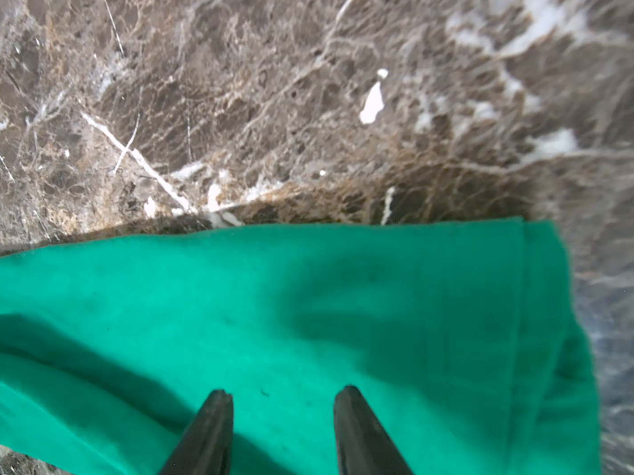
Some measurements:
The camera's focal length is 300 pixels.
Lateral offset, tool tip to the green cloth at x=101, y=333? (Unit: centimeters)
11.1 centimeters left
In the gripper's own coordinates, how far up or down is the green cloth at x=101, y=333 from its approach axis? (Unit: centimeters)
4.4 centimeters down
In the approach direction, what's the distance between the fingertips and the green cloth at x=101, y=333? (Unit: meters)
about 0.073 meters
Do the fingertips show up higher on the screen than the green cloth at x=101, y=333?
no
